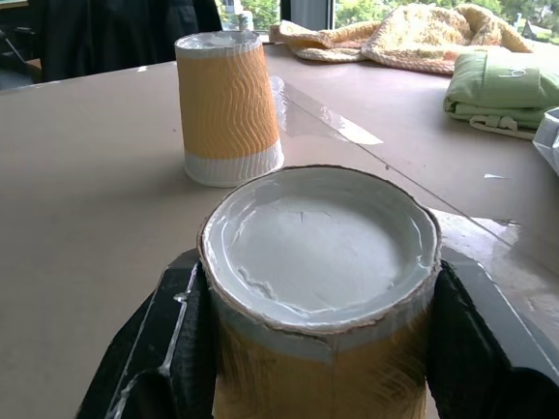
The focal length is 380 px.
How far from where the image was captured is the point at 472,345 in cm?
6.4

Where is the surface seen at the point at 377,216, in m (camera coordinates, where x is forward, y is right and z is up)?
(0.090, 0.023, -0.002)

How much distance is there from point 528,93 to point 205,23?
0.82m

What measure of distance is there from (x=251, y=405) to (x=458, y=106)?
0.31 m

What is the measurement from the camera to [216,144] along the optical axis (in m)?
0.23

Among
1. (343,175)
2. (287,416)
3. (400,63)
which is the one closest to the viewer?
(287,416)

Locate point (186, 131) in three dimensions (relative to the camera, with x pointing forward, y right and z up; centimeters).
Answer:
(24.2, -5.9, 4.9)

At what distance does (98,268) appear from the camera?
0.19m

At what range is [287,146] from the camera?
297mm

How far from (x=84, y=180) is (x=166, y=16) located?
763 millimetres

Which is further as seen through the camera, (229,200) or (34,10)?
(34,10)

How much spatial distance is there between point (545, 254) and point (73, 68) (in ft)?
3.33

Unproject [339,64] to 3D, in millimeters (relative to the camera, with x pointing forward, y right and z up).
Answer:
(471, 73, 176)

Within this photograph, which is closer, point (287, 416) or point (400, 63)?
point (287, 416)

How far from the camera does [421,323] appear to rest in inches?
2.89

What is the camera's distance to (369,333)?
66 mm

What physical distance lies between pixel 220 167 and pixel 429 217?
0.570 ft

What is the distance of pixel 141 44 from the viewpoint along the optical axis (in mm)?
913

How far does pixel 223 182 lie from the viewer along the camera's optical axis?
244mm

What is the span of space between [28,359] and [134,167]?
156mm

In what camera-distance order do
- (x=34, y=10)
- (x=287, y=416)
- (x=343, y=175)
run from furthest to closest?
(x=34, y=10), (x=343, y=175), (x=287, y=416)

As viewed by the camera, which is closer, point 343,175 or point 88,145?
point 343,175

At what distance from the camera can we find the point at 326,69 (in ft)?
1.50
